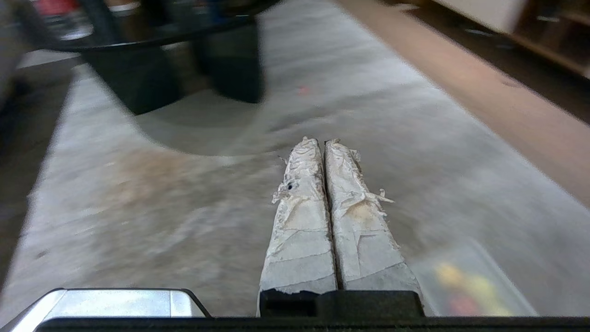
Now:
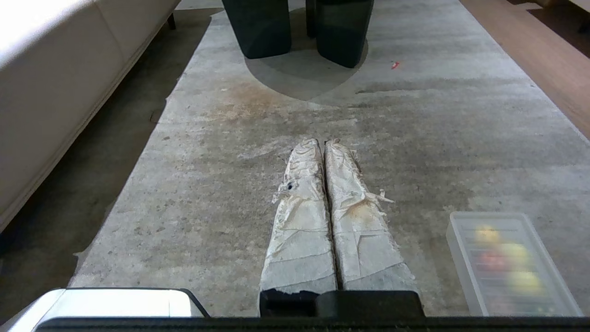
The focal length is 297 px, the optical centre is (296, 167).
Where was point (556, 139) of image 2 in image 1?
[469, 139]
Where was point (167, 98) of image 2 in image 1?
[30, 195]
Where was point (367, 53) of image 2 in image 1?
[269, 82]
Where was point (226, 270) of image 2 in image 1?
out of view
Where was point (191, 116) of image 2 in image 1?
[72, 212]
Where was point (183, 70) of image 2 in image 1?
[48, 148]
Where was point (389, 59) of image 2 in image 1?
[293, 84]
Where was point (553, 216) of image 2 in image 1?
[494, 225]
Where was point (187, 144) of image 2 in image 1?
[73, 254]
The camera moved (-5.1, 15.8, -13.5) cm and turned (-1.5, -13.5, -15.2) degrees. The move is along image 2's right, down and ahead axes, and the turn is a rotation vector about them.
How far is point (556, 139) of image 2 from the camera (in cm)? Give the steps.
Same point in image 1: (469, 139)
Lens distortion: small
Corrected for the turn = (469, 139) rotated by (1.5, 13.5, 15.2) degrees = (582, 191)
Parallax in y = 191 - 139 = 52 px
Pixels from centre = 191 - 167 = 24 px
Depth = (focal length * move down - pixels from centre * move ahead) / parallax = (297 * 15.8 - 24 * (-13.5)) / 52 = (4692.6 - (-324)) / 52 = 5016.6 / 52 = 96.5 cm
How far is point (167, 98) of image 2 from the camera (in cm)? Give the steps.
Same point in image 1: (30, 195)
Lens distortion: small
Corrected for the turn = (30, 195) rotated by (1.5, 13.5, 15.2) degrees = (138, 132)
Parallax in y = 132 - 98 = 34 px
Pixels from centre = 132 - 167 = -35 px
Depth = (focal length * move down - pixels from centre * move ahead) / parallax = (297 * 15.8 - (-35) * (-13.5)) / 34 = (4692.6 - 472.5) / 34 = 4220.1 / 34 = 124.1 cm
